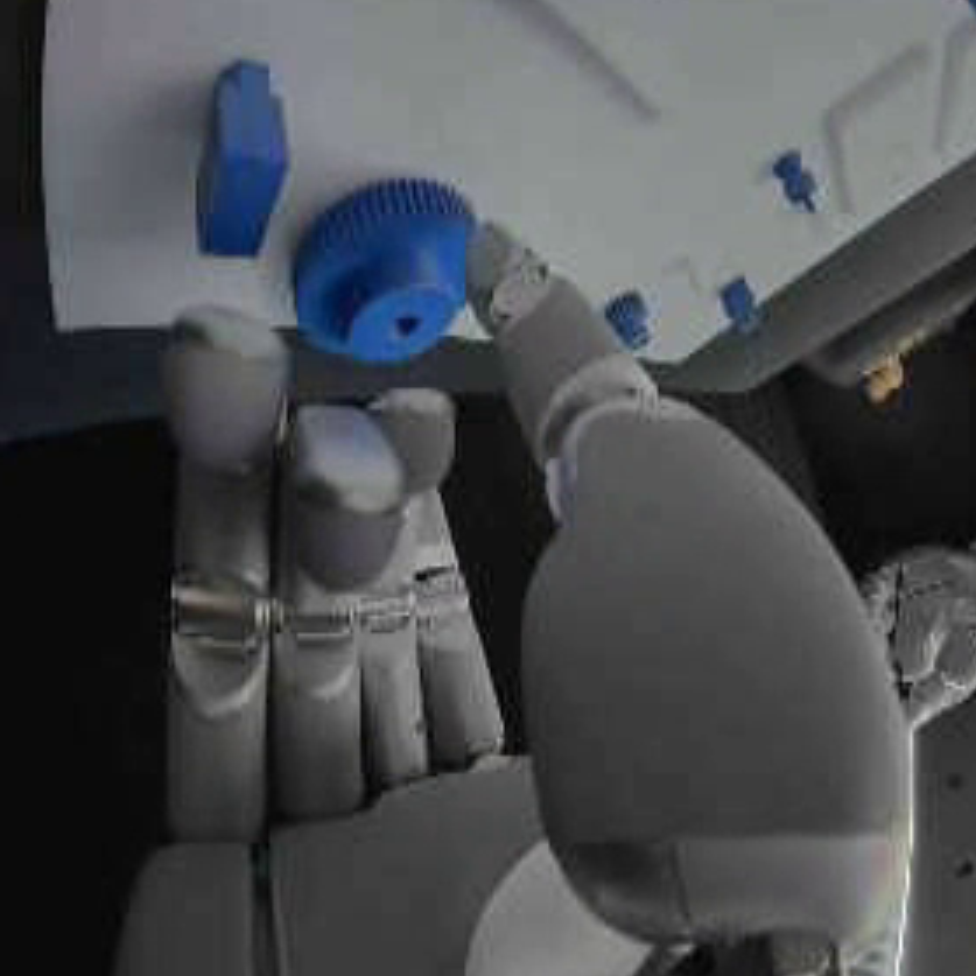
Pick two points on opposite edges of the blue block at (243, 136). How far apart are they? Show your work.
Actual span ≈ 3.3 cm
Opposite edges: (243, 61), (243, 257)
Apparent span = 257 − 61 = 196 px
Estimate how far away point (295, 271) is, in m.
0.123
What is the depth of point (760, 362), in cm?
55.3
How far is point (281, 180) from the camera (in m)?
0.070
